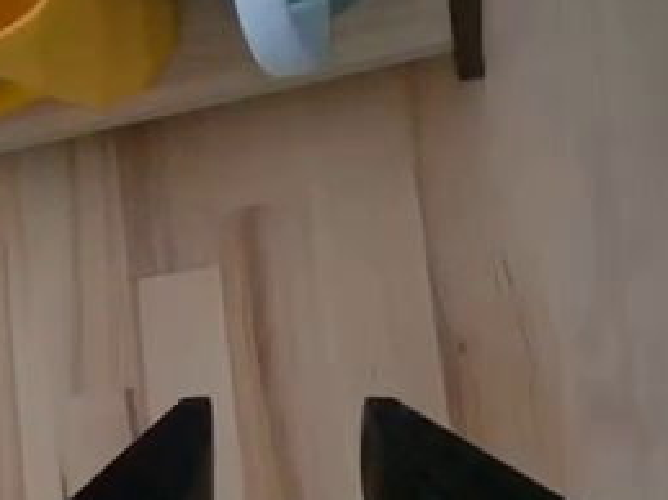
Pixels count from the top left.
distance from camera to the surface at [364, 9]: 33.7 centimeters.
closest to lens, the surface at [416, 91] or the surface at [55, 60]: The surface at [55, 60].
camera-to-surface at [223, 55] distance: 34.2 centimeters.
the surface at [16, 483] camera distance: 39.0 centimeters.
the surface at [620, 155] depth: 35.4 centimeters.
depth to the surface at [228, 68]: 34.3 centimeters.
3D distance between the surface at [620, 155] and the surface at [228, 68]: 16.2 centimeters.
